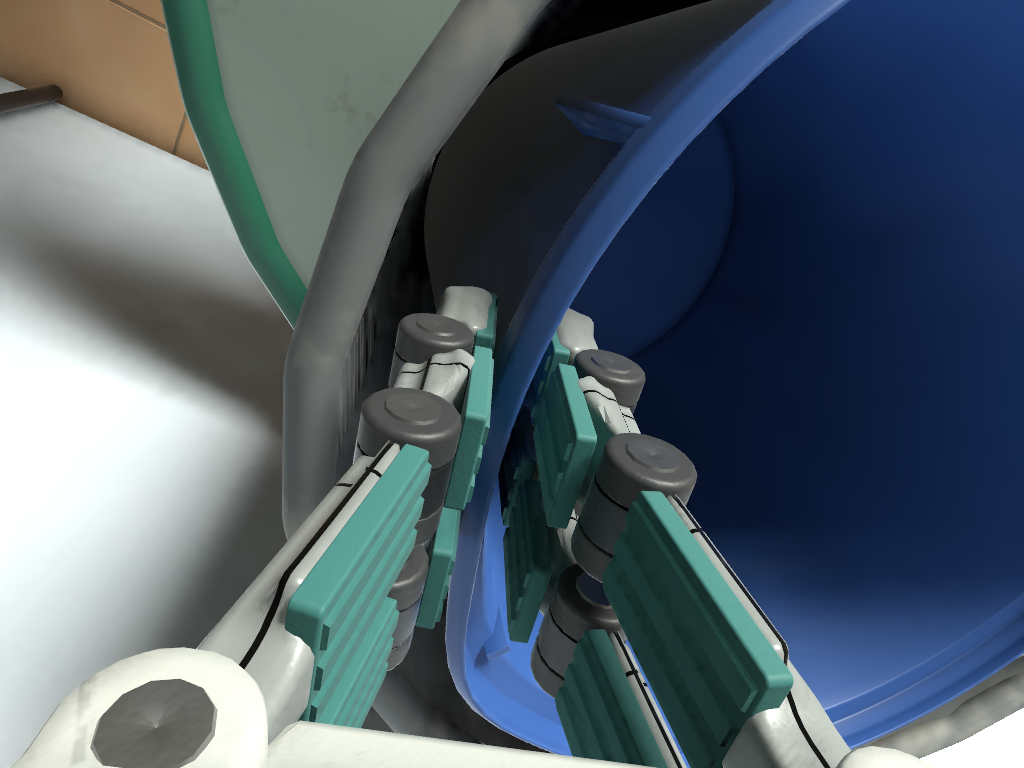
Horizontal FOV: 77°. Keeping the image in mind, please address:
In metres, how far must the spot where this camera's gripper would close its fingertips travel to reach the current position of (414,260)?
0.227

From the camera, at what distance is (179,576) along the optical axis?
37.7 centimetres

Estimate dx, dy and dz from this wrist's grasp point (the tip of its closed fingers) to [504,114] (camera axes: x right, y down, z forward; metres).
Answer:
(0.000, -0.116, 0.108)

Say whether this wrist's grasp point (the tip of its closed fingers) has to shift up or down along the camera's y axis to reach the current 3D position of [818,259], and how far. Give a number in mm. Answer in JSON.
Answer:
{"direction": "up", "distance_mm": 80}

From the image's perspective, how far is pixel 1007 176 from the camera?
25.7cm

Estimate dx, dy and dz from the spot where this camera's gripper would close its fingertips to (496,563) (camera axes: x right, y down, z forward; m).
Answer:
(-0.002, 0.049, 0.055)

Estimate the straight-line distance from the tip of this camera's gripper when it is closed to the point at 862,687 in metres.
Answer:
0.222

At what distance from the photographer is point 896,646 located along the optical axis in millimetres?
273

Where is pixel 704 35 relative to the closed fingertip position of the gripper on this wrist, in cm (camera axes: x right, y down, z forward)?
(4.8, -9.0, 0.2)

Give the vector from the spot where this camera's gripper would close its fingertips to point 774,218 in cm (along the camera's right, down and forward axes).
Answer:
(16.4, -10.9, 24.3)

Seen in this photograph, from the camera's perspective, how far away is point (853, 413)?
0.340 m

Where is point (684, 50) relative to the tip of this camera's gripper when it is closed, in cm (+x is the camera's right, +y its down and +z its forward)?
(4.4, -8.7, 0.2)

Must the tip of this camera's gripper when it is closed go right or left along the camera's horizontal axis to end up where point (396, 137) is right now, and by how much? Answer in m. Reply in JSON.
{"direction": "left", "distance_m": 0.018}

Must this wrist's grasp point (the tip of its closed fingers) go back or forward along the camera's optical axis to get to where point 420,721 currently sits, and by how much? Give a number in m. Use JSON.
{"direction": "forward", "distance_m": 0.048}

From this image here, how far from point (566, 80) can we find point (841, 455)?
240mm

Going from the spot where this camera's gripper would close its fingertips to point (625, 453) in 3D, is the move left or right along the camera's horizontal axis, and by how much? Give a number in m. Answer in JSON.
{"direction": "right", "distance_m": 0.020}

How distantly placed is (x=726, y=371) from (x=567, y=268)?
0.314 m

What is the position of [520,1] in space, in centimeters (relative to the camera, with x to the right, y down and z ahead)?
(0.1, -6.5, 10.8)

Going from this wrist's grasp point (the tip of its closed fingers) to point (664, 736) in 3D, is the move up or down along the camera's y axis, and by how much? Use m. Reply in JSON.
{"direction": "down", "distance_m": 0.041}

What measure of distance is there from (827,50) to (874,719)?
277 mm
